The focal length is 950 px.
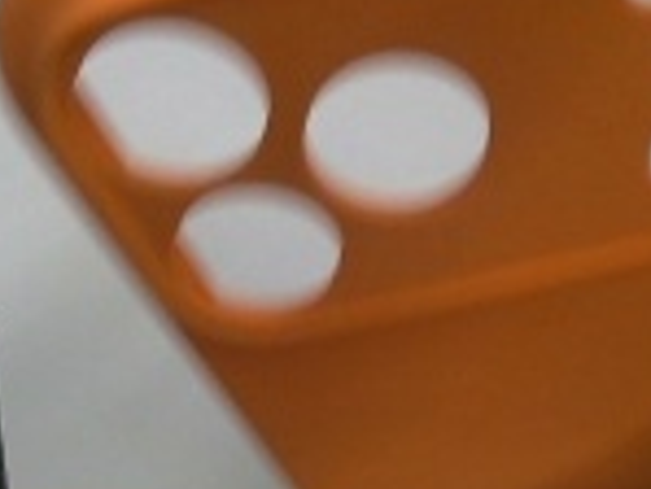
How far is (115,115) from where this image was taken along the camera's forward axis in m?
0.299

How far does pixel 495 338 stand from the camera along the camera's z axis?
4.09 inches

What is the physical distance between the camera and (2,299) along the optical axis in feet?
0.801

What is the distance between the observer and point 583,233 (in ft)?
0.315

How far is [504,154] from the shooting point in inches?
3.59

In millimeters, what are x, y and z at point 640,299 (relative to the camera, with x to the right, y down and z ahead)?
(34, 6, 101)

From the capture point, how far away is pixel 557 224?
0.095 meters

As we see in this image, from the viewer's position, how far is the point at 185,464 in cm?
22.3

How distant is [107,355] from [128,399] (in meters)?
0.014

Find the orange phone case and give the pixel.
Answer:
(482, 216)

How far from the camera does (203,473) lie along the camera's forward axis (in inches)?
8.76

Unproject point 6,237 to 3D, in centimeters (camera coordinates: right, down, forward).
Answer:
(-8.5, -0.1, 25.8)

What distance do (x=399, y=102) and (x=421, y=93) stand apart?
1.1 cm
